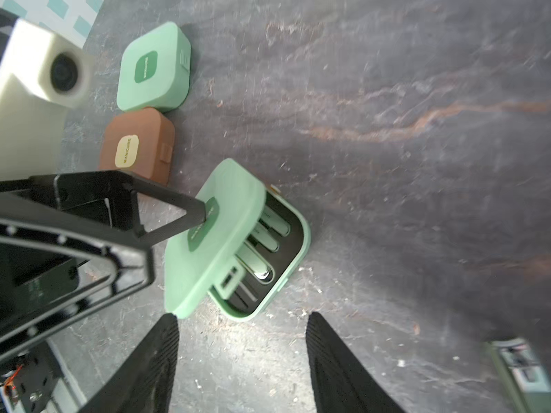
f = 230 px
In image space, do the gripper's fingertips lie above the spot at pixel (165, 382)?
Yes
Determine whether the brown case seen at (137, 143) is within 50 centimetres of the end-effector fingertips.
Yes
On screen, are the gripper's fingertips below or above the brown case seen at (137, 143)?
Below
